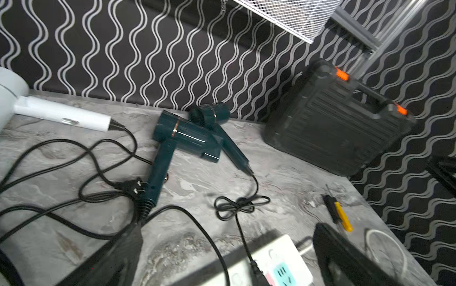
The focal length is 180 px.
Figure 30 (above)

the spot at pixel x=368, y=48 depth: 65.9 cm
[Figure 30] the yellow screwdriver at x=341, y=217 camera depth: 51.0 cm
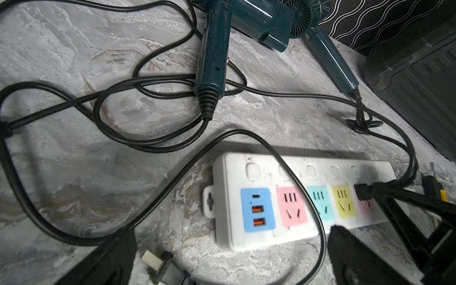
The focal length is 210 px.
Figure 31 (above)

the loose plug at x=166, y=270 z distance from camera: 15.1 cm
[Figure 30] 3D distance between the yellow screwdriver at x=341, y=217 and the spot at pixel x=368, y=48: 57.9 cm
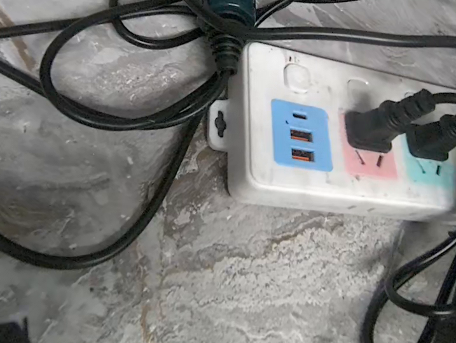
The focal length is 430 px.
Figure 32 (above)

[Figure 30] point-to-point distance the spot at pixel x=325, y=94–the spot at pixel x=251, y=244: 39.2 cm
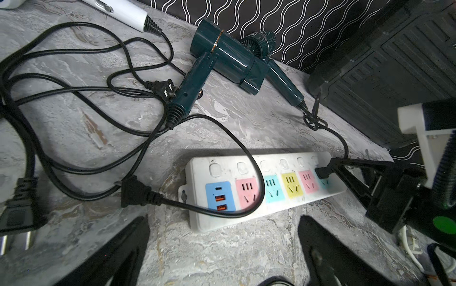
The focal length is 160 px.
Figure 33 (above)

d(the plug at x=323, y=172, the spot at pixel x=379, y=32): 30.5 cm
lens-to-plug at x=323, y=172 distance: 28.3 cm
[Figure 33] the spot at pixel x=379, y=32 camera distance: 33.2 cm
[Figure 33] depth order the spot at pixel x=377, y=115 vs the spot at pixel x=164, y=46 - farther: the spot at pixel x=377, y=115
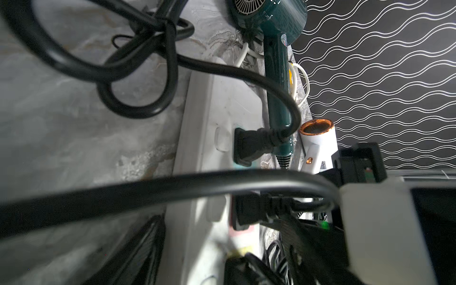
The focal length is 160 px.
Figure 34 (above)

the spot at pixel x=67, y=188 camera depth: 6.9 cm
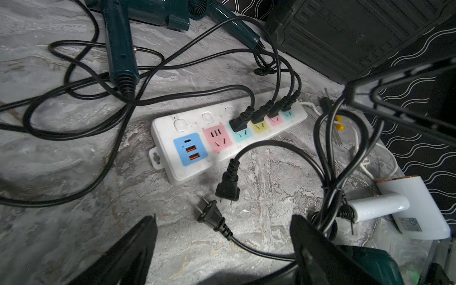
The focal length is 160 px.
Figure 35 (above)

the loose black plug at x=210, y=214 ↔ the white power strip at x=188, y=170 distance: 5.5 cm
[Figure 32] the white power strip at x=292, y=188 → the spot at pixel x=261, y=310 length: 5.8 cm
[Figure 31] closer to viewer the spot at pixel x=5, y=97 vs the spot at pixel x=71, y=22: the spot at pixel x=5, y=97
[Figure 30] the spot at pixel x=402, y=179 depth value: 62.2 cm
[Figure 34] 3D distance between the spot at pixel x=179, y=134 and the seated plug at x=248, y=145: 5.2 cm
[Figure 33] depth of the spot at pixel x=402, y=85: 38.4 cm
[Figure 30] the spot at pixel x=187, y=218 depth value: 33.8 cm
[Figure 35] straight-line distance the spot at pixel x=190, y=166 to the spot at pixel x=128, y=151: 7.8 cm
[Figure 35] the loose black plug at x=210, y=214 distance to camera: 18.6 cm
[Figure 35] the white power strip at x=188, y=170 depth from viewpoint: 18.3 cm
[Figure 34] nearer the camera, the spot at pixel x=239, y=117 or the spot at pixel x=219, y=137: the spot at pixel x=219, y=137
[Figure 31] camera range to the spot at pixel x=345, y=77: 36.8 cm
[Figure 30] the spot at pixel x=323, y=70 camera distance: 45.1 cm
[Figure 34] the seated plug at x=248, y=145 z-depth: 11.9 cm
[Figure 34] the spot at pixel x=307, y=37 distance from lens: 48.6 cm
